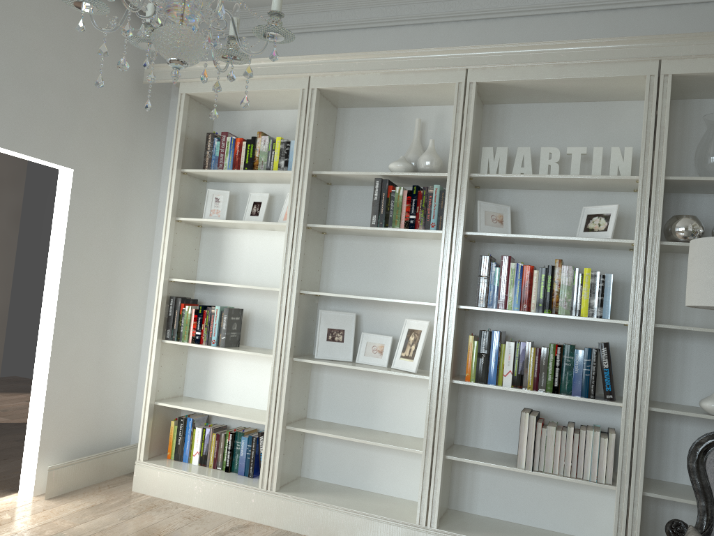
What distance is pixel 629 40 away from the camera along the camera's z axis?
312 cm

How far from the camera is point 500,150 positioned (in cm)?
350

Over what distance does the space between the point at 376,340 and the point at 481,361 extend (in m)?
0.70

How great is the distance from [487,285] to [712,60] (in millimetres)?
1548

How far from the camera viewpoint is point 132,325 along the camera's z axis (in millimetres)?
4418

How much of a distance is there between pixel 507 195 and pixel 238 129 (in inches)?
77.4

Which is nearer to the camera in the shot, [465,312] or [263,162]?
[465,312]

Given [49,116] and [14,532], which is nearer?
[14,532]

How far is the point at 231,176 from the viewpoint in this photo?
13.7ft

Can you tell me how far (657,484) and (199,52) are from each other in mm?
2983

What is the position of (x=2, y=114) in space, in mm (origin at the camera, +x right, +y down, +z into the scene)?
(-1927, -832, 3361)

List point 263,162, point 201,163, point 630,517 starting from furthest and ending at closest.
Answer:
1. point 201,163
2. point 263,162
3. point 630,517

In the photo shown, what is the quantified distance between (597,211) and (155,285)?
3.06 metres

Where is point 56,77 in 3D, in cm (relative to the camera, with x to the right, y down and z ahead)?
(-178, -113, 367)

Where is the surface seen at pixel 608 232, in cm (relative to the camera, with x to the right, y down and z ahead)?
(129, -18, 318)

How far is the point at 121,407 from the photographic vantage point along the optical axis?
4.38 m

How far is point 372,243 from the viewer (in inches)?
156

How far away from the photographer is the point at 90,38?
12.8 ft

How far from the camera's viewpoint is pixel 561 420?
3467 millimetres

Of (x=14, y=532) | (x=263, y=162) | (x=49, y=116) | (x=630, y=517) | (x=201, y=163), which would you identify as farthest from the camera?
(x=201, y=163)

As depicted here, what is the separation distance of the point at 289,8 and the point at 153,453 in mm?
3153

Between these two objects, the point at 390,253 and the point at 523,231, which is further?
the point at 390,253

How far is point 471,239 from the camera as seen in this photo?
3629mm
